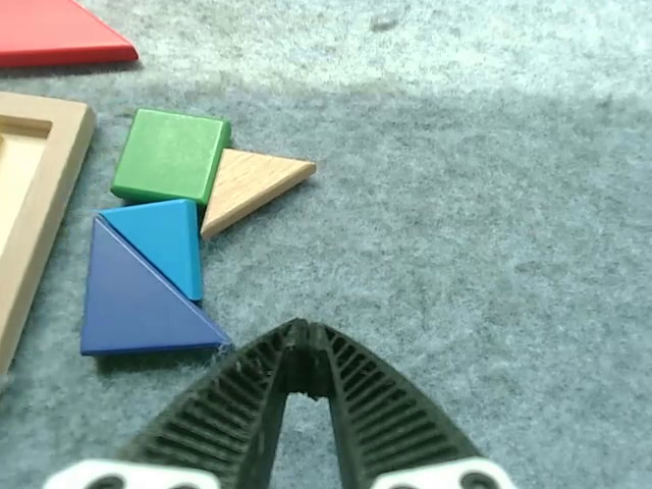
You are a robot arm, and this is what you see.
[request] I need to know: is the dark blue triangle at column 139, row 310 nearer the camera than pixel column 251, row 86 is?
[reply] yes
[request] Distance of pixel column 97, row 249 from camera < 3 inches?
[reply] no
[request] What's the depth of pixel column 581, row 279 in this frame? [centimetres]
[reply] Close to 17.2 centimetres.
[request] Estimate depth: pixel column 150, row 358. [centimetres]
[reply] About 15.3 centimetres.
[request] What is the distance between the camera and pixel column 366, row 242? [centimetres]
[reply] That's 17.1 centimetres.
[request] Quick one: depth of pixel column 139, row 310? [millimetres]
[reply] Around 148 millimetres.
